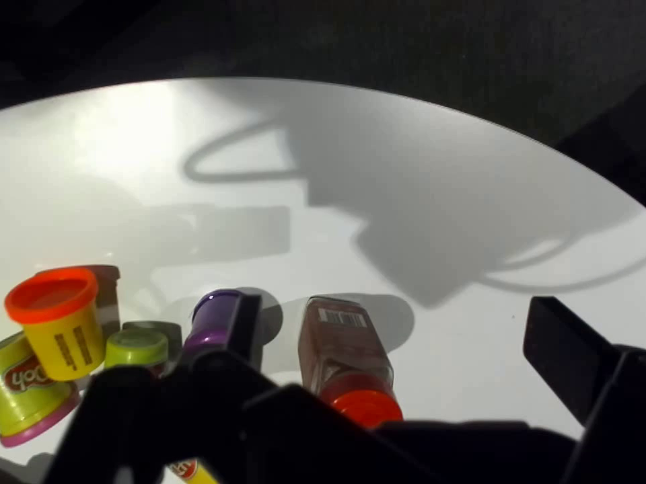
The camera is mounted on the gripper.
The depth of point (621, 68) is 108.1 cm.
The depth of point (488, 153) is 32.4 cm.
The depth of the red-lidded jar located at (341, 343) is 28.4 cm.
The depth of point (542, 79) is 107.5 cm.
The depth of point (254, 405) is 9.1 cm.
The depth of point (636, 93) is 109.7 cm.
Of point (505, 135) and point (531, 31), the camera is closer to point (505, 135).
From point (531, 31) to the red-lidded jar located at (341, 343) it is 100.9 cm.
